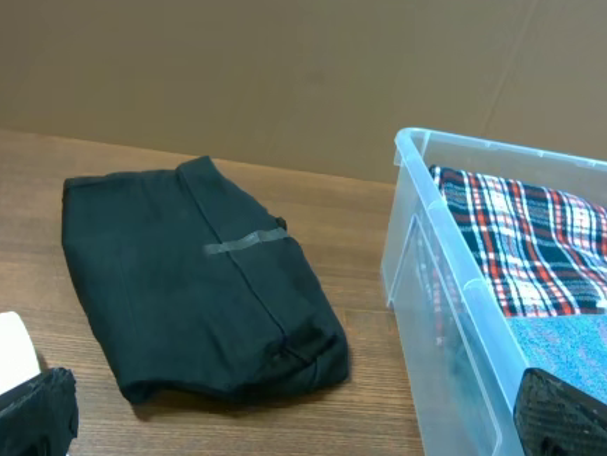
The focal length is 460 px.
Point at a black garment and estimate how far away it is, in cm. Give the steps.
Position in the image: (206, 292)
Edges: (81, 303), (310, 266)
Span in pixels = sqrt((310 - 81)**2 + (303 - 266)**2) = 232 px
True span ~ 16.6 cm
Distance = focal length * true span / span in pixels = 460 * 16.6 / 232 = 32.9 cm
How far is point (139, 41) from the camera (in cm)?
53.1
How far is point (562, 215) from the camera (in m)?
0.38
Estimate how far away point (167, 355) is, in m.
0.27
